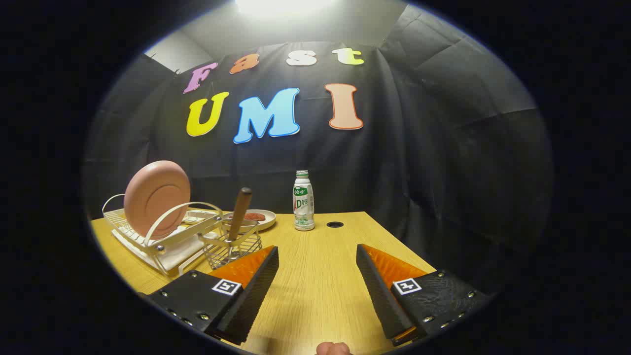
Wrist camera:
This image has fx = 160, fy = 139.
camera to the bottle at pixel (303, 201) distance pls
433 millimeters

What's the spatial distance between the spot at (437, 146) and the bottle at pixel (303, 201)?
570 millimeters

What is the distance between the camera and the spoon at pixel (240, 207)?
142 millimeters

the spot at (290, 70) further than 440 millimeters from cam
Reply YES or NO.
YES

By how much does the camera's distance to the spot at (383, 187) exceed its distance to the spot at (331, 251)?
377 millimeters

